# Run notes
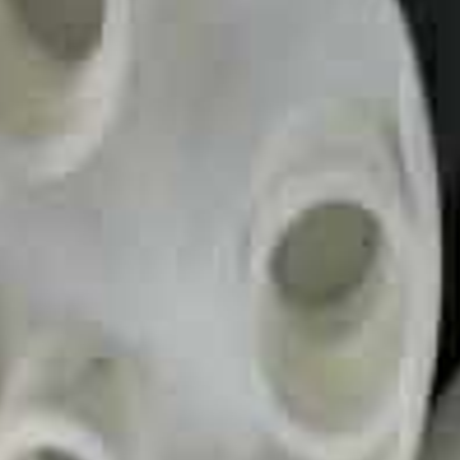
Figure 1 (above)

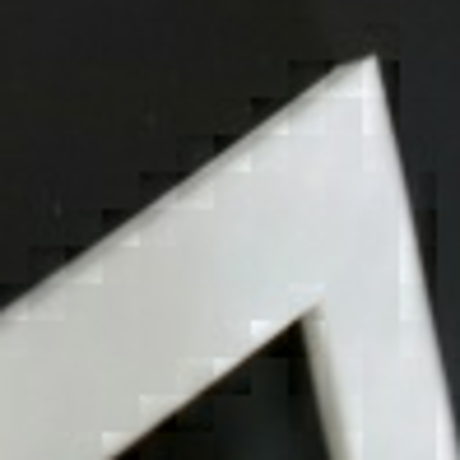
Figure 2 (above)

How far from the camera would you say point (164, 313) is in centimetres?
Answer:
Somewhere near 13.2cm.
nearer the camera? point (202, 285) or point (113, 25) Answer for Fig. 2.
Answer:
Point (202, 285) is in front.
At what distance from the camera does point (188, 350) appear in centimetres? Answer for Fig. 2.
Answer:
The depth is 13.3cm.
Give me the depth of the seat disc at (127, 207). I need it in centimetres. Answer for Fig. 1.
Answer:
Its depth is about 13.8cm.
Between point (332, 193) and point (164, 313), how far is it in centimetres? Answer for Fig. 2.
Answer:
Straight line: 3.3cm.
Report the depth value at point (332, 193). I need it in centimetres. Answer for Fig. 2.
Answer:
13.4cm from the camera.
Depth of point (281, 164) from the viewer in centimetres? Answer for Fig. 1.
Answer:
Roughly 12.4cm from the viewpoint.
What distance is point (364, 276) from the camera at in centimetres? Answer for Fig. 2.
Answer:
Its depth is about 13.6cm.
